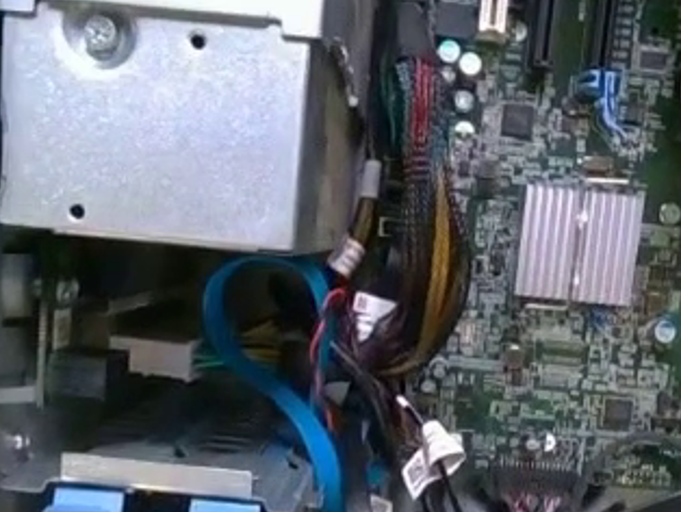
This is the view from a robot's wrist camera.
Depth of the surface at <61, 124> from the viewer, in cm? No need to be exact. Roughly 18 centimetres from the viewpoint.
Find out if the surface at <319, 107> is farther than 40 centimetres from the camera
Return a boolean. False
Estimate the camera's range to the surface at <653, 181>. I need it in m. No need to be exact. Roughly 0.32 metres from the viewpoint.
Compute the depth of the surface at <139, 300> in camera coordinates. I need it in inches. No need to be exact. 10 inches or so.
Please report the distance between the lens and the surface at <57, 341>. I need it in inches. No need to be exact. 8 inches from the camera.
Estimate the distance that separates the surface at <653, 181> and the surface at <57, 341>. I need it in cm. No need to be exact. Close to 22 centimetres.
